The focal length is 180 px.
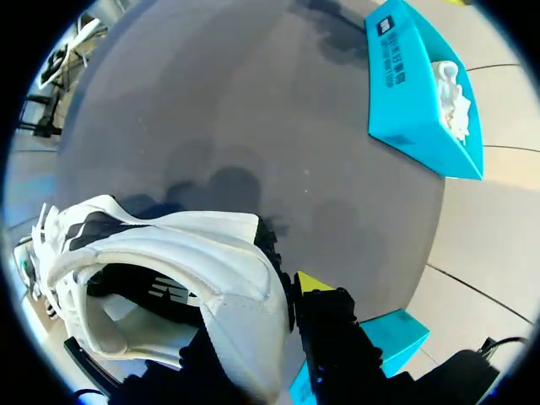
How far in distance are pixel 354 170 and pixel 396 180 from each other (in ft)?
0.360

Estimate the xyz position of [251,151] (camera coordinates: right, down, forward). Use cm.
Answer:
(-4.0, -7.4, 22.5)

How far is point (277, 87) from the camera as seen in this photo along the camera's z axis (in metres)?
0.214

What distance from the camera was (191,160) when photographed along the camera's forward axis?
0.208 m

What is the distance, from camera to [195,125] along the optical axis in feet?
0.658

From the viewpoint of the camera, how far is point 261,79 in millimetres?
207

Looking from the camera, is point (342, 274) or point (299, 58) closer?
point (299, 58)

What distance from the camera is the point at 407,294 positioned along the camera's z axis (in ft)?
1.250

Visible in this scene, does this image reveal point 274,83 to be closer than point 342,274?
Yes

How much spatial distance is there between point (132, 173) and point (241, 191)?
17.4cm

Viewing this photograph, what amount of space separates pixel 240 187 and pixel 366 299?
0.353 meters

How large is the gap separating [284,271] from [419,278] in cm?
44.3

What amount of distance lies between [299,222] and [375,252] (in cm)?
17.9

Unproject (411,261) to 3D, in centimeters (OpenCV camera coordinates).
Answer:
(33.1, 13.6, 34.9)

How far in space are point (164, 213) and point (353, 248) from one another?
309 mm

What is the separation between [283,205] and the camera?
0.814 ft

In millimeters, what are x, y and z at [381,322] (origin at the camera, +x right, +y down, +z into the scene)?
(261, 300, 336)

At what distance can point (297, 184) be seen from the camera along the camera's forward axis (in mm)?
247

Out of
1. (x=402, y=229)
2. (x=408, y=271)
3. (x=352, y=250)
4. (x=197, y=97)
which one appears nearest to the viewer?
(x=197, y=97)

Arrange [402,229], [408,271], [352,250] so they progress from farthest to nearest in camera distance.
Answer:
1. [408,271]
2. [402,229]
3. [352,250]

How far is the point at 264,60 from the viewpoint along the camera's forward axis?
20.0 centimetres

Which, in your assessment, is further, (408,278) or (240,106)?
(408,278)

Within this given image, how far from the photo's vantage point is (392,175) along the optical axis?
0.935 feet
